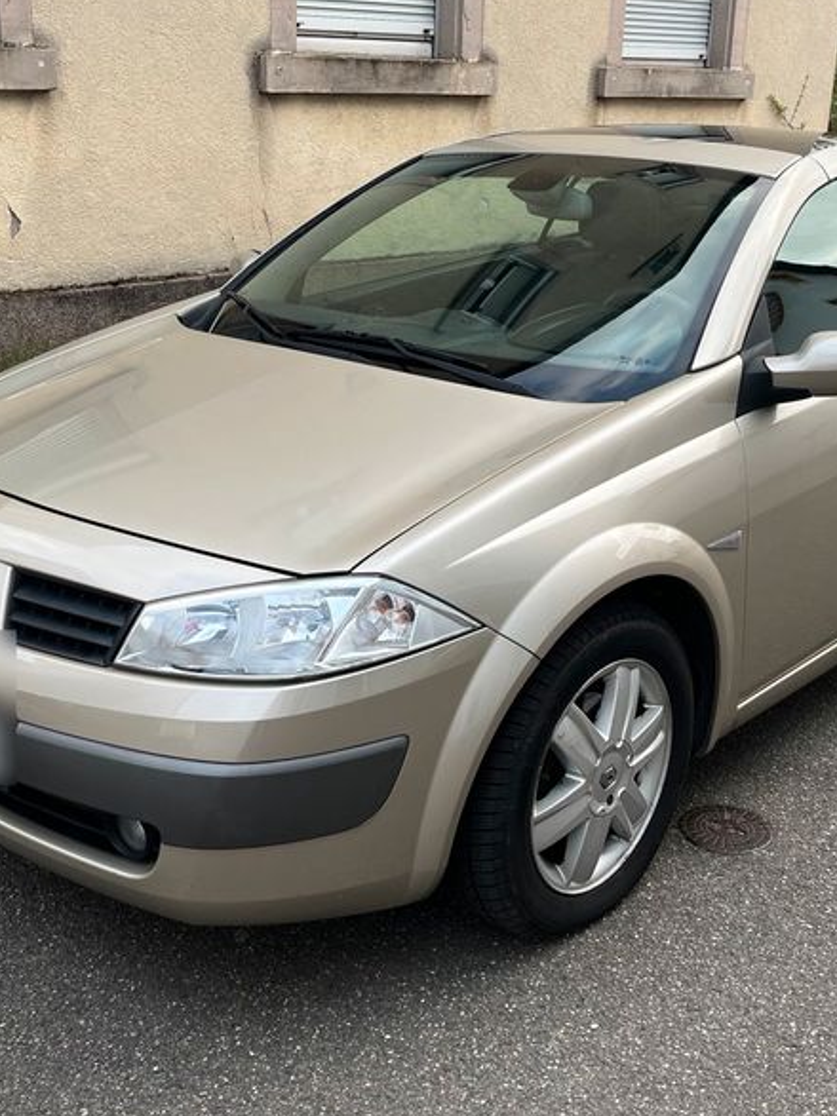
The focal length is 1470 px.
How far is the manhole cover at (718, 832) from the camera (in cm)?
348.6
